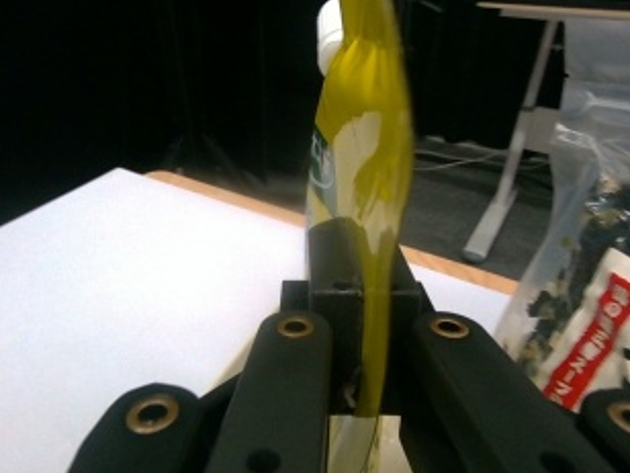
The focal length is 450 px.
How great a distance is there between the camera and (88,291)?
14.51 inches

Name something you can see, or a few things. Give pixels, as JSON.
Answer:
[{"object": "thin yellow pouch", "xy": [365, 146]}]

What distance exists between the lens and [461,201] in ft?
5.687

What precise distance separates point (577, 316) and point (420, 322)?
4.44 inches

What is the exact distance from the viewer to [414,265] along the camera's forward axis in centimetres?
40.6

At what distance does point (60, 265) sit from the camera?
396mm

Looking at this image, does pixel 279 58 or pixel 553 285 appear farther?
pixel 279 58

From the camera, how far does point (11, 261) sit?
399 millimetres

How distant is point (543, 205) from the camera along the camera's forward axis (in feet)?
5.649

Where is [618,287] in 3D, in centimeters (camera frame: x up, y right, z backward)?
(-1.6, 9.8, -14.5)

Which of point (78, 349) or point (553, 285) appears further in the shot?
point (78, 349)

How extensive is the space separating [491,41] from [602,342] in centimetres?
191.5

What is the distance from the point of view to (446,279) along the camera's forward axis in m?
0.390

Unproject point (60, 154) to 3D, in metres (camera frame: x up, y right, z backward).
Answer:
(0.214, -0.667, -1.139)

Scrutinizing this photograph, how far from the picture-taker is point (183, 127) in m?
1.426

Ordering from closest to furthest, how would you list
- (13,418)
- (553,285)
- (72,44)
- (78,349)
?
(553,285), (13,418), (78,349), (72,44)

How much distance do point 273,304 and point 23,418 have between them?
0.603ft

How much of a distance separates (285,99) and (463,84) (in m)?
0.917
